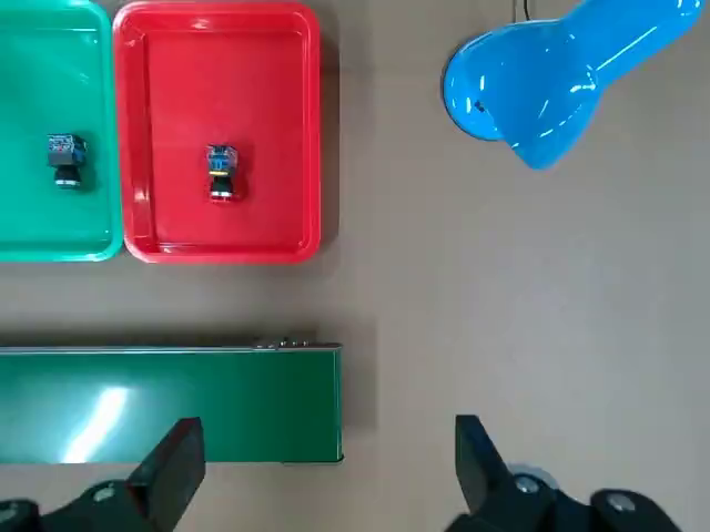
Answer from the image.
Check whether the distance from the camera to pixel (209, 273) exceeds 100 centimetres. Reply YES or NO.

NO

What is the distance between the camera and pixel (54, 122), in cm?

58.0 centimetres

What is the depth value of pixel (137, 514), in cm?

8.5 centimetres

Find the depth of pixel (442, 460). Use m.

0.635 metres

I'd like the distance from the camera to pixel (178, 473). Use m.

0.121 metres

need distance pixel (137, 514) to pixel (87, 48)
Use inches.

26.4 inches

